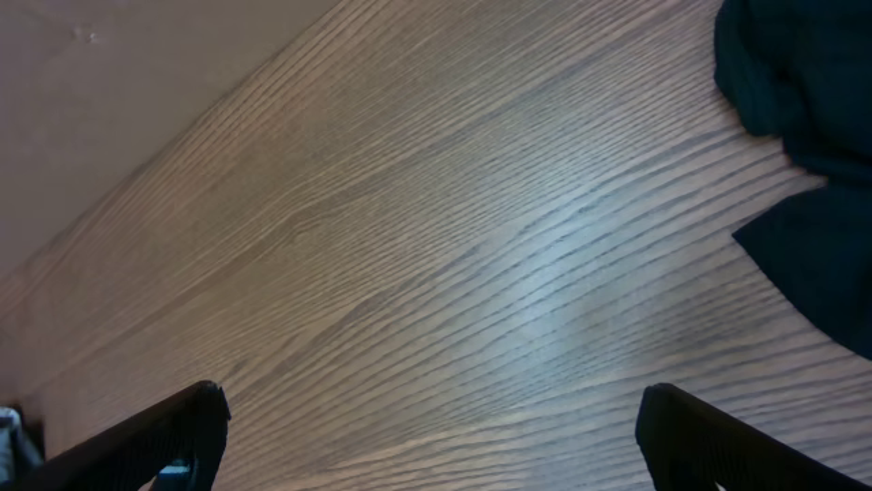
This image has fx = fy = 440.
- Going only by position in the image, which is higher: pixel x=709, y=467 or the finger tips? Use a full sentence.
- The finger tips are higher in the image.
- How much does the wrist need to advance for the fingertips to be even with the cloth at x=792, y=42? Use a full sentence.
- To be level with the cloth at x=792, y=42, the gripper must still advance 20 centimetres.
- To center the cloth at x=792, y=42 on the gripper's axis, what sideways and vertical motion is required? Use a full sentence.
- To line the gripper up with the cloth at x=792, y=42 in its own frame, it should move 20 centimetres right and 7 centimetres up.
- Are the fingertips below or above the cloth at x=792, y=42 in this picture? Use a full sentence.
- In the picture, the fingertips are below the cloth at x=792, y=42.
